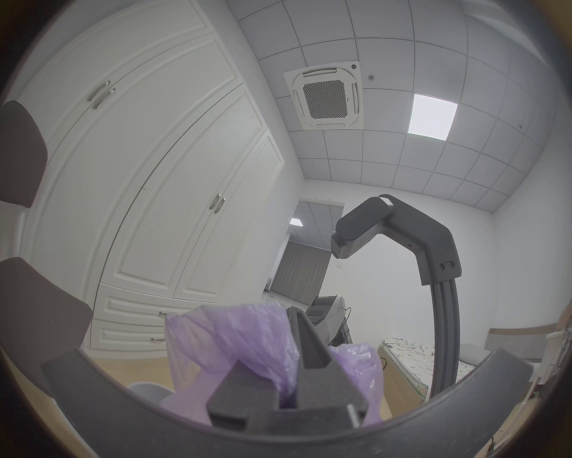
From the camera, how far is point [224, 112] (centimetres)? Point [224, 112] sits about 72.9 cm away.
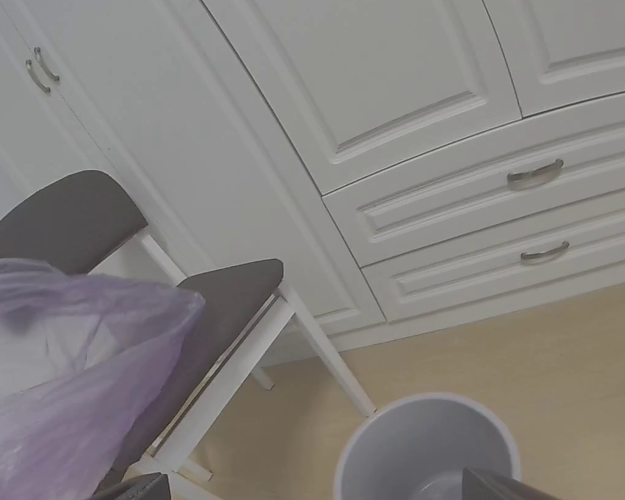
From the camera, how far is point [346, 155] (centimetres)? Point [346, 155] sits about 59.4 cm away.
